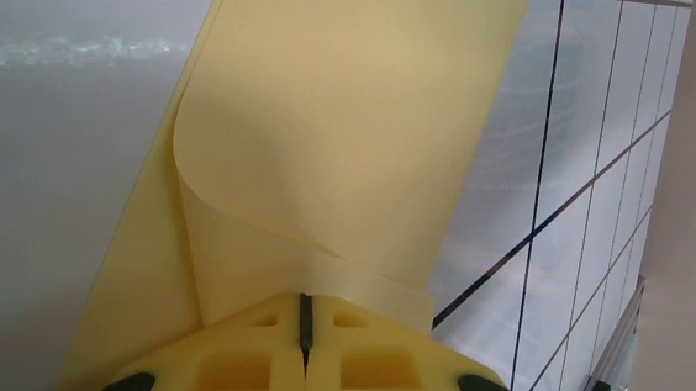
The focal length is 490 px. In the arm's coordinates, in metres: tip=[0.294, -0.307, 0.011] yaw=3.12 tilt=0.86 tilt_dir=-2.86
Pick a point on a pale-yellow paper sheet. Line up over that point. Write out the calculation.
Pale-yellow paper sheet: at (307, 163)
Spot straight below the gripper: (292, 312)
Gap right in the picture ≈ 0.003 m
Gap up in the picture ≈ 0.030 m
Picture right, in the arm's axes = (cos(yaw), sin(yaw)) = (cos(3.12), sin(3.12)) = (-1.000, 0.022)
Picture up, in the arm's axes = (-sin(yaw), cos(yaw)) = (-0.022, -1.000)
Move = gap right × picture right + gap up × picture up = 0.003 × (-1.000, 0.022) + 0.030 × (-0.022, -1.000) = (-0.004, -0.030) m
Target = tip + move = (0.294, -0.307) + (-0.004, -0.030) = (0.290, -0.337) m
Distance to move = √((-0.004)² + (-0.030)²) = 0.030 m
Already lined up (within 0.02 m)? 0.030 ≥ 0.02, so no
